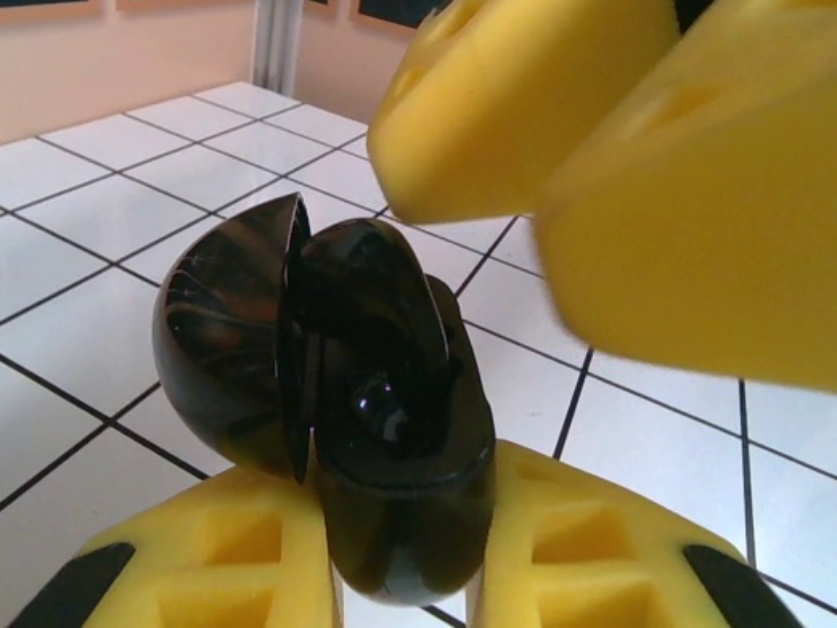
Prompt: Say the depth of the glossy black charging case.
Response: Maybe 7.2 cm.

Prompt: Compared to 9 cm, is the glossy black charging case wider? Answer yes or no.
Response: No.

